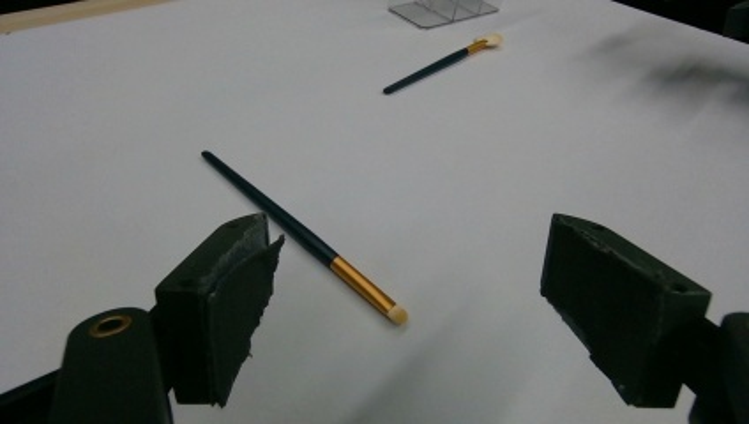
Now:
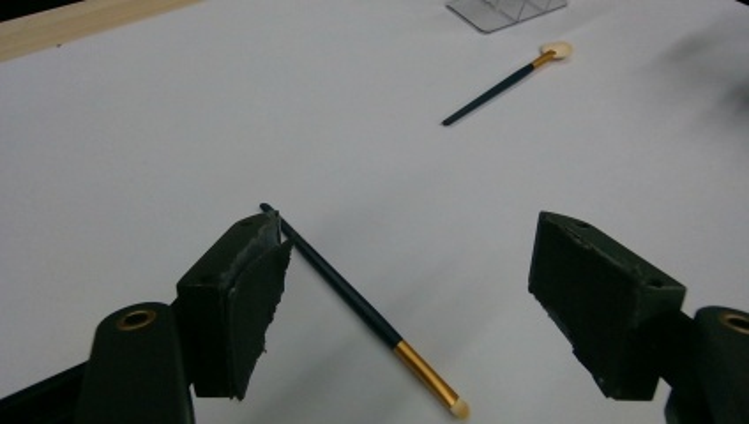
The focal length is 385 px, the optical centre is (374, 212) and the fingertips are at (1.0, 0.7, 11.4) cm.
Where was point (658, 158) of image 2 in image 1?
[592, 122]
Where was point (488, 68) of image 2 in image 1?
[427, 53]
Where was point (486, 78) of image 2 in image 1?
[425, 59]
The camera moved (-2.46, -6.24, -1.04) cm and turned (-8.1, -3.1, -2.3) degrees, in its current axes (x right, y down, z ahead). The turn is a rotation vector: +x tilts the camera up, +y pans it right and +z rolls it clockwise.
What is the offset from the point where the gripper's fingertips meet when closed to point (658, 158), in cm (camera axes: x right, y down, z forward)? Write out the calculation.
In image 1: (592, 122)
Lens distortion: small
With the camera's turn undone = (592, 122) rotated by (8.1, 3.1, 2.3) degrees = (636, 68)
Shift in y = 68 - 158 = -90 px
Pixels from centre = 68 - 212 = -144 px
Depth = (focal length * move down - pixels from centre * move ahead) / shift = (385 * (-6.24) - (-144) * (-1.04)) / (-90) = (-2402.4 - 149.76) / (-90) = -2552.16 / (-90) = 28.4 cm
Right of the camera: about 21.2 cm
Down from the camera: about -4.0 cm
From the fingertips = (right, down, depth) - fingertips = (21.2, -4.0, 28.4) - (1.0, 0.7, 11.4) = (20.2, -4.7, 17.0) cm
Would the fingertips close on that exact spot? no
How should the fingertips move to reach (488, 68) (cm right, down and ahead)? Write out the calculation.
In image 1: (427, 53)
Lens distortion: small
With the camera's turn undone = (427, 53) rotated by (8.1, 3.1, 2.3) degrees = (461, -14)
Shift in y = -14 - 68 = -82 px
Pixels from centre = -14 - 212 = -226 px
Depth = (focal length * move down - pixels from centre * move ahead) / shift = (385 * (-6.24) - (-226) * (-1.04)) / (-82) = (-2402.4 - 235.04) / (-82) = -2637.44 / (-82) = 32.2 cm
Right of the camera = (x - centre x) * depth / focal length = (488 - 374) * 32.2 / 385 = 9.5 cm
Down from the camera = (y - centre y) * depth / focal length = (68 - 212) * 32.2 / 385 = -12.0 cm
From the fingertips = (right, down, depth) - fingertips = (9.5, -12.0, 32.2) - (1.0, 0.7, 11.4) = (8.5, -12.7, 20.8) cm
Would the fingertips close on that exact spot? no
